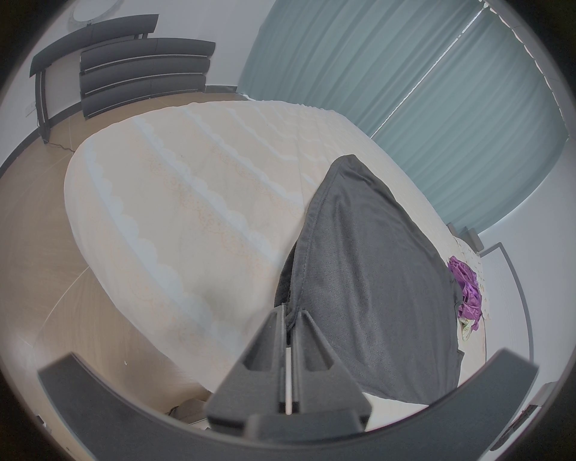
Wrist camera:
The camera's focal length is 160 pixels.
> Depth to pixel (222, 287), please.
A: 57 mm B: 105 mm
B
> Which object has the greater depth, pixel (358, 107) or pixel (173, 252)?
A: pixel (173, 252) B: pixel (358, 107)
B
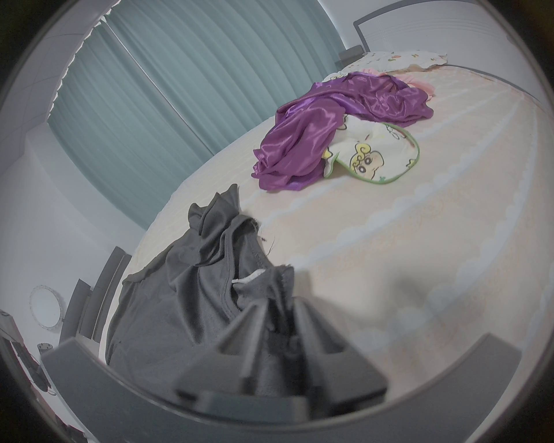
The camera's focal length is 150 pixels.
> Depth to pixel (307, 249), please.
A: 207 mm B: 131 mm C: 83 mm
B
> Which object has the greater depth, pixel (345, 153) or pixel (206, 112)?
A: pixel (206, 112) B: pixel (345, 153)
A
